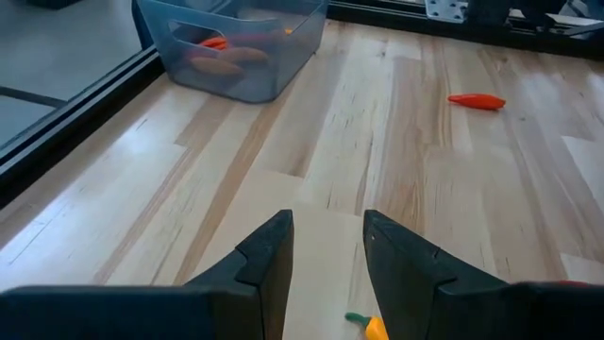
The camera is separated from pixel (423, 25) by 17 inches.
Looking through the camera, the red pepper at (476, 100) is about 12 inches away.
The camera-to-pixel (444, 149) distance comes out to 11 inches.
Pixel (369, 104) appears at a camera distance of 12 inches.
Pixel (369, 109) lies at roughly 12 inches from the camera.
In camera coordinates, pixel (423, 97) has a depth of 13 inches.
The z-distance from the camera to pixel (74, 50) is 85 inches.
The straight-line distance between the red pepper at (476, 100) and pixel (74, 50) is 106 inches.
